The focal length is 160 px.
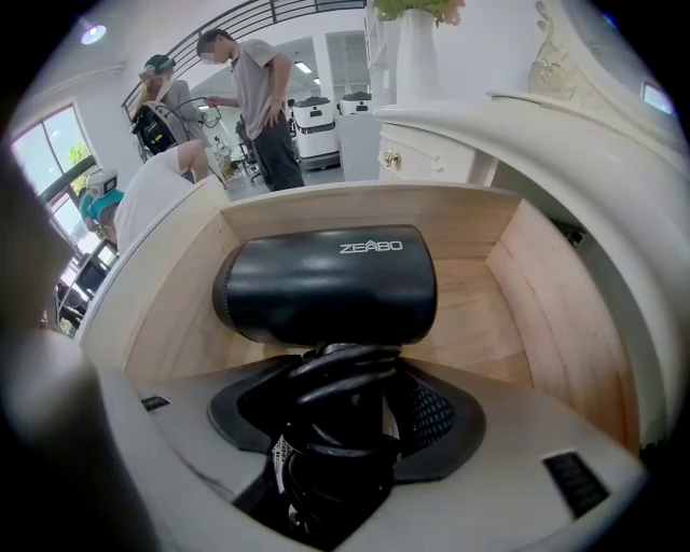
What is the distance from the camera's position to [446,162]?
126 millimetres

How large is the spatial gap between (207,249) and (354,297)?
11.8 cm

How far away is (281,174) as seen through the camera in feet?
3.10

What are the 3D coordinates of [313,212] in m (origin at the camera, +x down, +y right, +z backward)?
(-0.044, -0.023, -0.108)

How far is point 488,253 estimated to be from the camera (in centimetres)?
12.6

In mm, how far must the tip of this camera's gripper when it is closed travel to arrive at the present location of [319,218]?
94

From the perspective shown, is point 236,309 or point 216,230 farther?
point 216,230

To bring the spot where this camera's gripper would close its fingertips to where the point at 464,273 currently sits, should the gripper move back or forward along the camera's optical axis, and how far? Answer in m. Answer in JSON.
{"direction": "forward", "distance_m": 0.028}

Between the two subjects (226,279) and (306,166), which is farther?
(306,166)

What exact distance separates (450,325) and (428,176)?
17.3 cm

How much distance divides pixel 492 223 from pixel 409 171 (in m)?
0.17

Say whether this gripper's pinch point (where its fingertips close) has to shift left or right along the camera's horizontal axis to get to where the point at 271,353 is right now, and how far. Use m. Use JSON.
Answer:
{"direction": "left", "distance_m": 0.053}

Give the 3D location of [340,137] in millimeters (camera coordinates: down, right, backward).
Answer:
(-922, -36, -893)

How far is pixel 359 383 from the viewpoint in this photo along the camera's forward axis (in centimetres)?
6.3

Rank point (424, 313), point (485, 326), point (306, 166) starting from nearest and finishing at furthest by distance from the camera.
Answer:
point (424, 313) < point (485, 326) < point (306, 166)

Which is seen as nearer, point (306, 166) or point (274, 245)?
point (274, 245)

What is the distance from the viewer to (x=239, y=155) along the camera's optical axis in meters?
2.54

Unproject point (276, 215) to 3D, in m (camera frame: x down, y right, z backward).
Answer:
(-0.044, -0.050, -0.109)

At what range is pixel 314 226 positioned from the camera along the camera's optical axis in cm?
11.6

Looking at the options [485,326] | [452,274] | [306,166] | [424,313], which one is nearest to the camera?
[424,313]

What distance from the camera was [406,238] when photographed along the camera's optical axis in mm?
76

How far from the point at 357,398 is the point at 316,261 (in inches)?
2.70

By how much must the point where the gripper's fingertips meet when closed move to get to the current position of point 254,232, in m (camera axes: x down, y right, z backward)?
(-0.088, -0.067, -0.014)

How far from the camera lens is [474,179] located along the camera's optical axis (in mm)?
101

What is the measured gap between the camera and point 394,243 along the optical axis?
7.4cm

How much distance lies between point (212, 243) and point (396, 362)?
0.15m

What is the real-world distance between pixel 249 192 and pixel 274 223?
2771 mm
